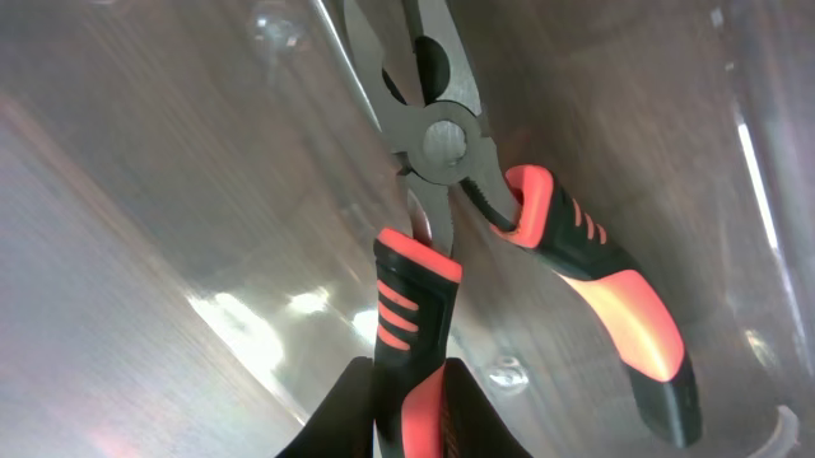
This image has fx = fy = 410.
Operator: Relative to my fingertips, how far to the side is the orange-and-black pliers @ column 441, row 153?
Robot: Probably 0.7 cm to the right.
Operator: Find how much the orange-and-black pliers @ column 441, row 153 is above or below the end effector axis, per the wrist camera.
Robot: Around 5.1 cm up, I think.
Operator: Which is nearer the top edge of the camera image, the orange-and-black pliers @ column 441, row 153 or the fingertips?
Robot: The orange-and-black pliers @ column 441, row 153 is nearer the top of the camera image than the fingertips.
